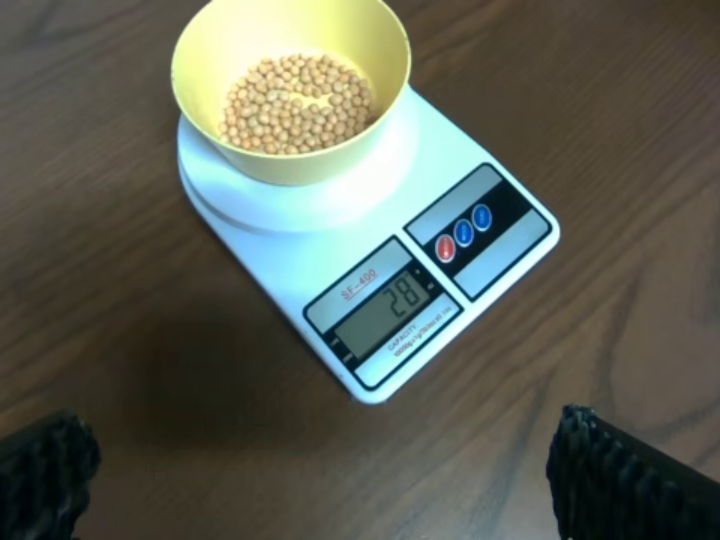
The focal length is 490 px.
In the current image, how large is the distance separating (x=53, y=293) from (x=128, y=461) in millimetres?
111

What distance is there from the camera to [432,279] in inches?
10.48

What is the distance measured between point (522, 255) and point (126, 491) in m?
0.24

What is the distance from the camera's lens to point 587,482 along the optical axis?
8.7cm

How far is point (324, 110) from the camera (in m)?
0.28

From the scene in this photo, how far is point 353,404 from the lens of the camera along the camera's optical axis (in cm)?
25.6

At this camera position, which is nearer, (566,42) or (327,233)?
(327,233)

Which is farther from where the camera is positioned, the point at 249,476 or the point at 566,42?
the point at 566,42

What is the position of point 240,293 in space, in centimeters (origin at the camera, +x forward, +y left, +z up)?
(27.9, 7.0, -1.3)

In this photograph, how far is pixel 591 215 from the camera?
0.30 metres

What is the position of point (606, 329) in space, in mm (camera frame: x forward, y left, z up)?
(276, -135, -33)

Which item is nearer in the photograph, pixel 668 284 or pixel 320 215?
pixel 320 215

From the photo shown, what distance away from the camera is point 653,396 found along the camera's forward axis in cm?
26.2

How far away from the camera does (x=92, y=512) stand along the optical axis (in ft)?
0.76

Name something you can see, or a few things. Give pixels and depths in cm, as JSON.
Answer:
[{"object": "pale-yellow bowl", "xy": [291, 87], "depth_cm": 28.3}, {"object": "white scale", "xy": [426, 285], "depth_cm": 26.5}]

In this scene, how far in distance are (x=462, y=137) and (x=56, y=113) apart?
28.0 centimetres

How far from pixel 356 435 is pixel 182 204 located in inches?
6.91

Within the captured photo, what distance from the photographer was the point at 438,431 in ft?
0.83
